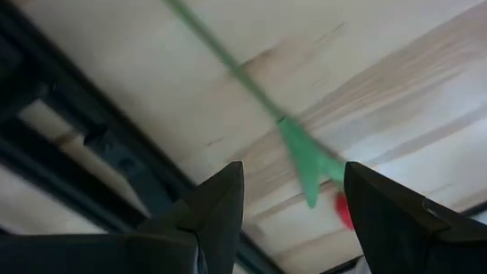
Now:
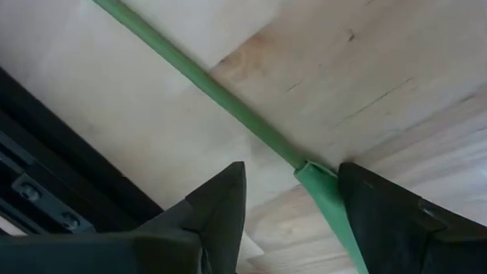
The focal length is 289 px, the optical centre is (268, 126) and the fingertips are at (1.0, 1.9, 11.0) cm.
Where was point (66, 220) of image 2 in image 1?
[127, 164]
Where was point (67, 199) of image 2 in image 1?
[130, 149]
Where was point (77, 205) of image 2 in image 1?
[135, 153]
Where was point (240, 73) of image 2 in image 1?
[255, 69]
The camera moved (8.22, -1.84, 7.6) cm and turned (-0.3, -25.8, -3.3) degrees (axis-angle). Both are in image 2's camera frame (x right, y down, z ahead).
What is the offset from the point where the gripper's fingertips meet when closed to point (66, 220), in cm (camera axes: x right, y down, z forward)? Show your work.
Match in image 1: (127, 164)
Lens distortion: small
Without the rotation = (127, 164) rotated by (0.3, 25.8, 3.3) degrees = (265, 155)
Shift in x = 265 - 66 = 199 px
Pixels from centre = 265 - 268 = -3 px
Depth = (focal length * move right - pixels from centre * move ahead) / shift = (289 * 8.22 - (-3) * 7.6) / 199 = (2375.58 - (-22.8)) / 199 = 2398.38 / 199 = 12.1 cm
Right of the camera: about -8.6 cm
Down from the camera: about 4.0 cm
Offset = (right, down, depth) - fingertips = (-8.6, 4.0, 12.1) - (1.0, 1.9, 11.0) = (-9.6, 2.1, 1.1) cm
Would the fingertips close on that exact spot? no
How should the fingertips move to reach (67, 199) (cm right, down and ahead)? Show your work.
Match in image 1: (130, 149)
Lens distortion: small
Without the rotation = (130, 149) rotated by (0.3, 25.8, 3.3) degrees = (268, 142)
Shift in x = 268 - 67 = 201 px
Pixels from centre = 268 - 268 = 0 px
Depth = (focal length * move right - pixels from centre * move ahead) / shift = (289 * 8.22 - 0 * 7.6) / 201 = (2375.58 - 0) / 201 = 2375.58 / 201 = 11.8 cm
Right of the camera = (x - centre x) * depth / focal length = (67 - 268) * 11.8 / 289 = -8.2 cm
Down from the camera = (y - centre y) * depth / focal length = (199 - 126) * 11.8 / 289 = 3.0 cm
Offset = (right, down, depth) - fingertips = (-8.2, 3.0, 11.8) - (1.0, 1.9, 11.0) = (-9.2, 1.1, 0.8) cm
Would the fingertips close on that exact spot? no
